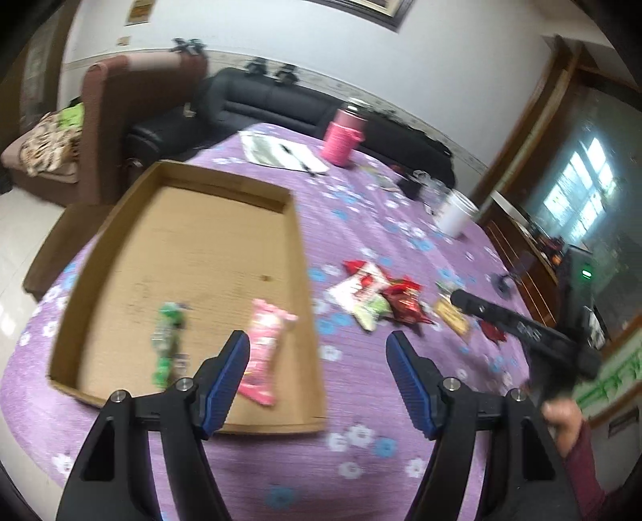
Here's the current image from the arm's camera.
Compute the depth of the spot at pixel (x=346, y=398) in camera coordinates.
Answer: approximately 20.6cm
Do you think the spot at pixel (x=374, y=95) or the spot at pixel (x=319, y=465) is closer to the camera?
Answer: the spot at pixel (x=319, y=465)
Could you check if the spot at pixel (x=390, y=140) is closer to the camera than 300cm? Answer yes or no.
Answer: yes
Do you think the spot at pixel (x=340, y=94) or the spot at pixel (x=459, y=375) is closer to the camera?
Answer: the spot at pixel (x=459, y=375)
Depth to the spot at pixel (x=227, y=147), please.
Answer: approximately 44.3cm
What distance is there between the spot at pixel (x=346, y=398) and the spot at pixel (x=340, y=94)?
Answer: approximately 178.3cm
